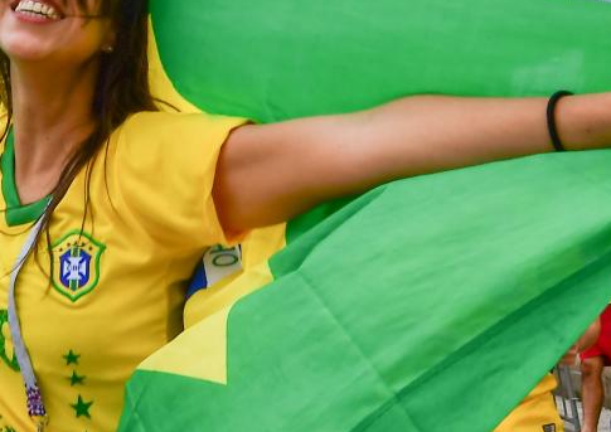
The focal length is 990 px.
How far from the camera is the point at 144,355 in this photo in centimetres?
173

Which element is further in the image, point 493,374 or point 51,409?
point 51,409

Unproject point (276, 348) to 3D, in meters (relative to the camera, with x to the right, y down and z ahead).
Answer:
(-0.04, 0.19, 1.41)

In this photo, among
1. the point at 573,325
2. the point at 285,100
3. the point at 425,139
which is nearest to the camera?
the point at 573,325

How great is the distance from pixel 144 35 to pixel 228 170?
0.47 m

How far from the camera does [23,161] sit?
1.98m

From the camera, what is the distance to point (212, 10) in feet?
6.44

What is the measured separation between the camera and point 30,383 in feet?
5.77

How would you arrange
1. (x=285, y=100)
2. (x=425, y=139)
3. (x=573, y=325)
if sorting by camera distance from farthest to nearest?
(x=285, y=100) → (x=425, y=139) → (x=573, y=325)

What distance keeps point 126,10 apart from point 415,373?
3.33 ft

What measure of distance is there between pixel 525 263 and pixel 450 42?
52 cm

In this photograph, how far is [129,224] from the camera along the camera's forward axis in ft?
5.69

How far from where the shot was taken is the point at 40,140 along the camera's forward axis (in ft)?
6.42

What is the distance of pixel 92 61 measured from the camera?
76.0 inches

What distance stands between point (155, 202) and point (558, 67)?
703mm

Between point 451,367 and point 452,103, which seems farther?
point 452,103

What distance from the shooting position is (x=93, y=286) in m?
1.72

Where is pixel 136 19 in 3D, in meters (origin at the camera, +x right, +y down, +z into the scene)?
(-0.34, -0.39, 1.96)

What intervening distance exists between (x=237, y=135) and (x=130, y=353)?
427 mm

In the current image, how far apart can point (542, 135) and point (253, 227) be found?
0.51 metres

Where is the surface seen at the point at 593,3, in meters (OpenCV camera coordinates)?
(0.46, -0.34, 1.61)

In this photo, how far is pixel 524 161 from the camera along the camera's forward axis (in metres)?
1.46

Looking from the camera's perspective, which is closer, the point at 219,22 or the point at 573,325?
the point at 573,325
